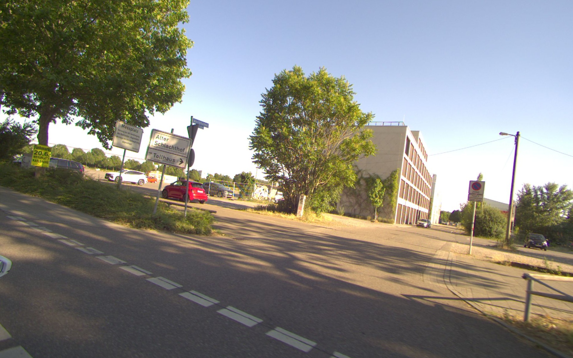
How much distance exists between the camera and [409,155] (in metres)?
48.9

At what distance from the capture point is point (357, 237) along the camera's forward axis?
562 inches

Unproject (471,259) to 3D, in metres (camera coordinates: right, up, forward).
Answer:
(7.37, -2.82, 11.84)

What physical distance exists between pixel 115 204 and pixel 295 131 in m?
15.1

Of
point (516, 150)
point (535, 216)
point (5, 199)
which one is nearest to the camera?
point (5, 199)

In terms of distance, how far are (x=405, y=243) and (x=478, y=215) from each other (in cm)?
3648

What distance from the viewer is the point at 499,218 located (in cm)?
4266

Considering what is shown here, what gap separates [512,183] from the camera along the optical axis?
71.4ft

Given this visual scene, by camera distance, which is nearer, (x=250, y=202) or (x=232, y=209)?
(x=232, y=209)

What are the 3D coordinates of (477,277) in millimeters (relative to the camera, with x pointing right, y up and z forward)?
(5415, -2487, 8421)

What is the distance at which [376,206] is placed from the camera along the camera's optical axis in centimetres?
3993

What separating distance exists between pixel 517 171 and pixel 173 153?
945 inches

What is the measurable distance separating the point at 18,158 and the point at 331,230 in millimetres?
22422

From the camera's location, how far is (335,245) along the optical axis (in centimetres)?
1099

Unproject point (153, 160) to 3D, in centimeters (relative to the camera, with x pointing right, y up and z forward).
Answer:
(-422, 81, 924)

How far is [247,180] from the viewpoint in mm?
35329

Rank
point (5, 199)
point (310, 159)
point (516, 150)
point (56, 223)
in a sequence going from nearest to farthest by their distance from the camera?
point (56, 223) < point (5, 199) < point (310, 159) < point (516, 150)

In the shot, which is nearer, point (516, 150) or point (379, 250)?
point (379, 250)

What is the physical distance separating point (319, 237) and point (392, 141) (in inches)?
1454

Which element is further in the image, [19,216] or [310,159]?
[310,159]

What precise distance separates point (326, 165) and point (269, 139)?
4213 mm

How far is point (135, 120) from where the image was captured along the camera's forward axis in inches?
491

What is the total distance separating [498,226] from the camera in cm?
4265
